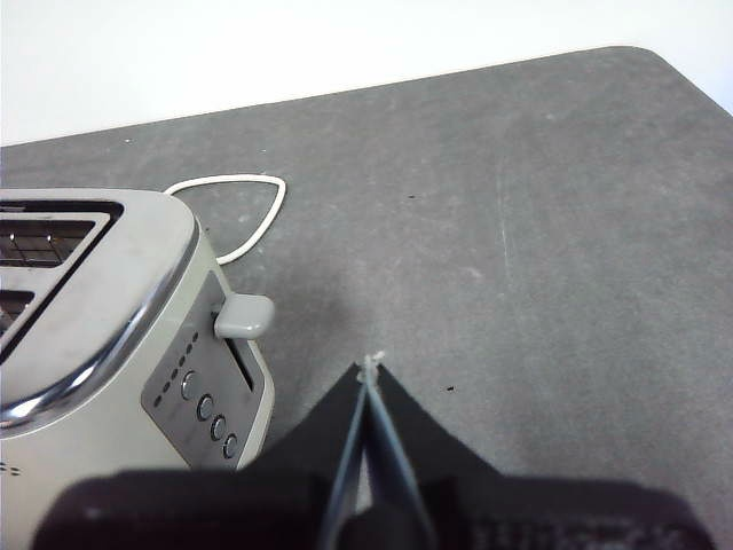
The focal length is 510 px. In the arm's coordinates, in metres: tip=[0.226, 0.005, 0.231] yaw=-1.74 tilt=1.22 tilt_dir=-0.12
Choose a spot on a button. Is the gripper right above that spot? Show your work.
Button: at (205, 408)
Where the gripper would land: below the image
Offset right in the image ≈ -0.104 m
Offset up in the image ≈ 0.077 m
Image right, in the arm's axes = (cos(yaw), sin(yaw)) = (cos(-1.74), sin(-1.74)) = (-0.168, -0.986)
Image up, in the arm's axes = (-sin(yaw), cos(yaw)) = (0.986, -0.168)
Move = offset right · image right + offset up · image up = -0.104 · (-0.168, -0.986) + 0.077 · (0.986, -0.168) = (0.093, 0.090) m
New position = tip + move = (0.226, 0.005) + (0.093, 0.090) = (0.319, 0.095) m
Distance to move = √(0.093² + 0.090²) = 0.129 m
Lined up (within 0.02 m)? 0.129 ≥ 0.02, so no
